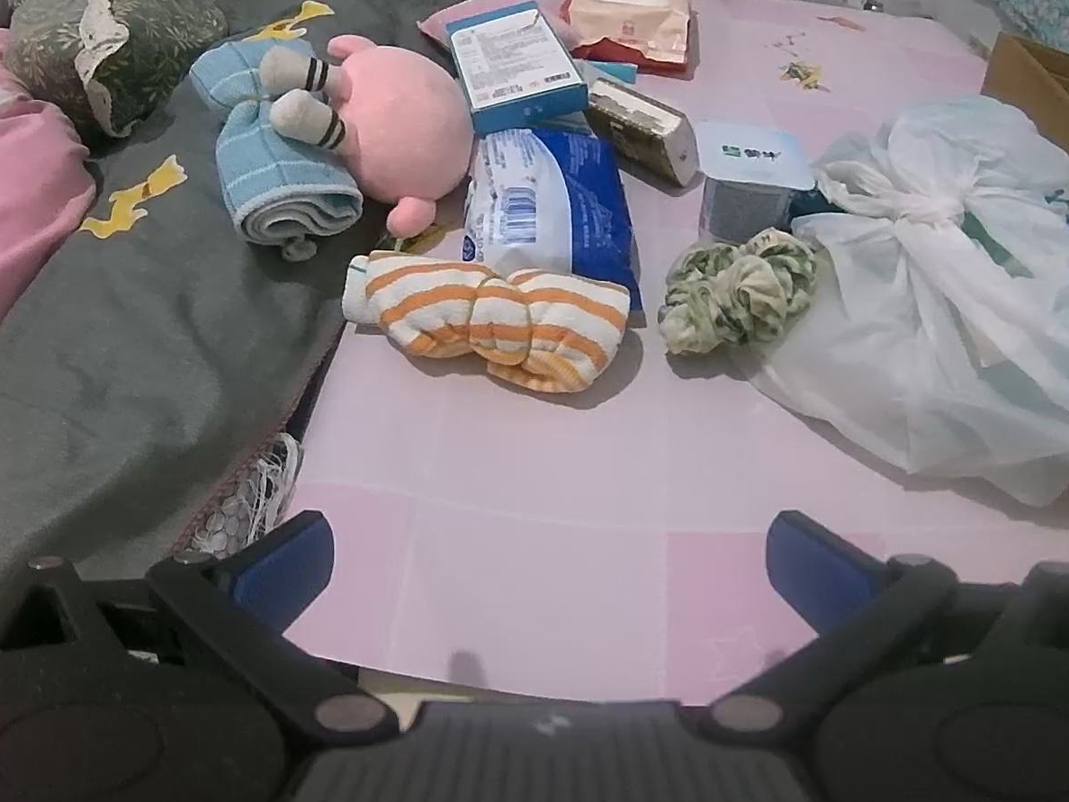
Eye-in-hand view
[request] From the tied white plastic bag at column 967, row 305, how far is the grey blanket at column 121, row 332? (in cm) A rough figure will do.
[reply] Around 37 cm
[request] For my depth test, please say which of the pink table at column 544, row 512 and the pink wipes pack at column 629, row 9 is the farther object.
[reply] The pink wipes pack
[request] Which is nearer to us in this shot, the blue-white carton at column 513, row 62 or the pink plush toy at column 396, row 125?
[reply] The pink plush toy
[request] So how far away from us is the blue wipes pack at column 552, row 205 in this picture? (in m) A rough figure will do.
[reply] Around 0.33 m
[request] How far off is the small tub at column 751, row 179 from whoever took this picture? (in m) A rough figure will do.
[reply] Around 0.33 m
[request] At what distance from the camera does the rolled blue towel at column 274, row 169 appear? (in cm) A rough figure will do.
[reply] Around 30 cm
